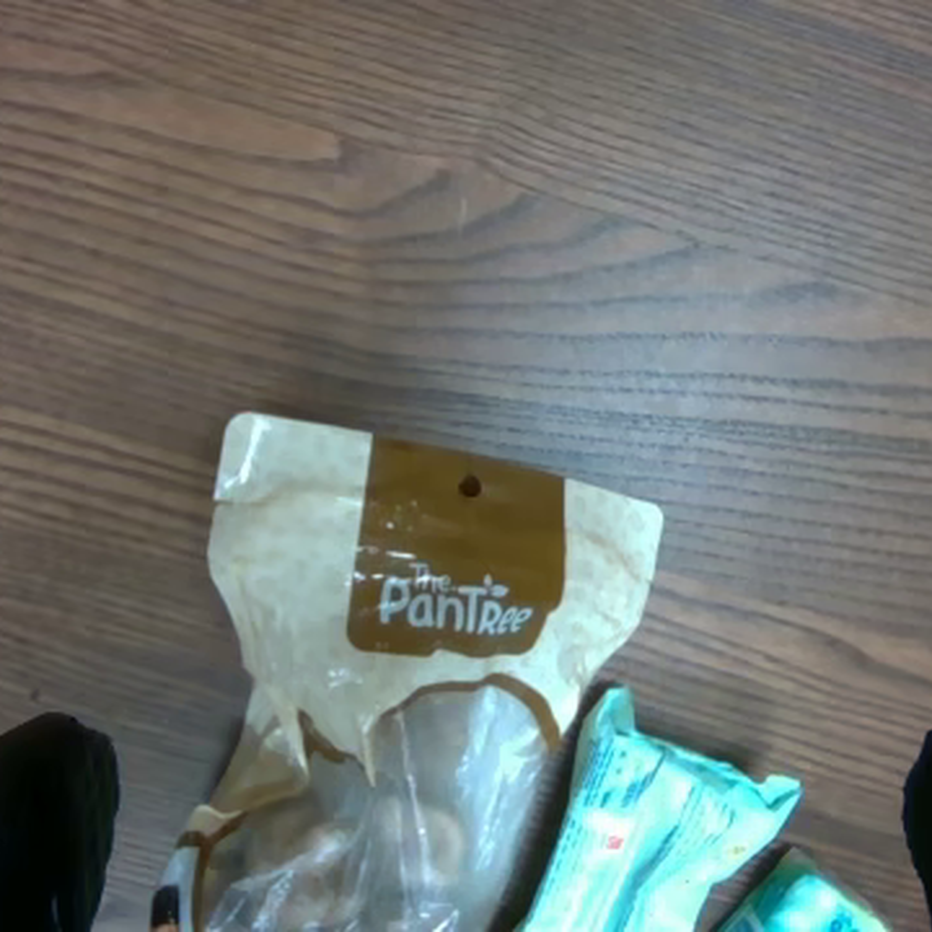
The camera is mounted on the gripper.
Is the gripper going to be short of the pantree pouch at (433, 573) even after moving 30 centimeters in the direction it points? no
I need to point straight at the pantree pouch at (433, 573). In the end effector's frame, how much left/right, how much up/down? It's 0.020 meters to the left and 0.068 meters down.
